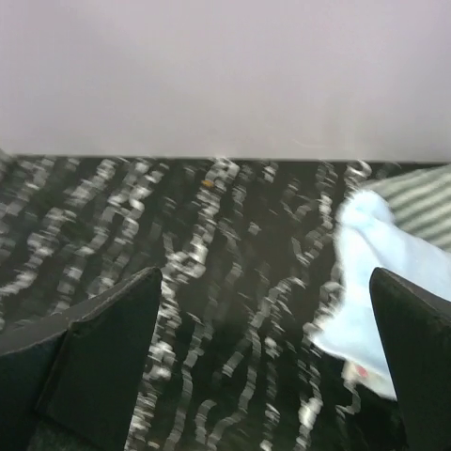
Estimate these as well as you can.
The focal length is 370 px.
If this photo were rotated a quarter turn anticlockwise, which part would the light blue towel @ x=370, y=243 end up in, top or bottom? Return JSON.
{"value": "top"}
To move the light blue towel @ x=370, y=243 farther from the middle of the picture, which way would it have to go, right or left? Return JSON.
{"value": "right"}
